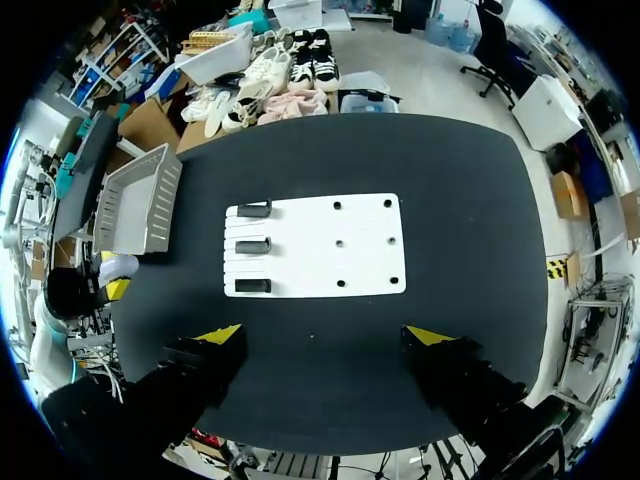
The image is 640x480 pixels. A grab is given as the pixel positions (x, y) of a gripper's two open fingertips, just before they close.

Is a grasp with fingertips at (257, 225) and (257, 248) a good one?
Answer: No

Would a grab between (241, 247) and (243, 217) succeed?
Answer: No

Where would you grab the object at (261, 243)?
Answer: [[258, 235], [258, 261]]

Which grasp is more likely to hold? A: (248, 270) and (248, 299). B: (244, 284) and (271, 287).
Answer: A

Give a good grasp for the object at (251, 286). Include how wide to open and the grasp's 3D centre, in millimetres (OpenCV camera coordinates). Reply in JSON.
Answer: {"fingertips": [[257, 272], [258, 297]], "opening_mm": 40, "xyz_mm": [-106, 54, 323]}

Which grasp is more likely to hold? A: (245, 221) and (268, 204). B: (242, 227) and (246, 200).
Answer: B

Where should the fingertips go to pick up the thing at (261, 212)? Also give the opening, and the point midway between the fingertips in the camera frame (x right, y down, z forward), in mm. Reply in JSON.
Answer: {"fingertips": [[258, 224], [259, 201]], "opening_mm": 41, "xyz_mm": [-110, -64, 337]}

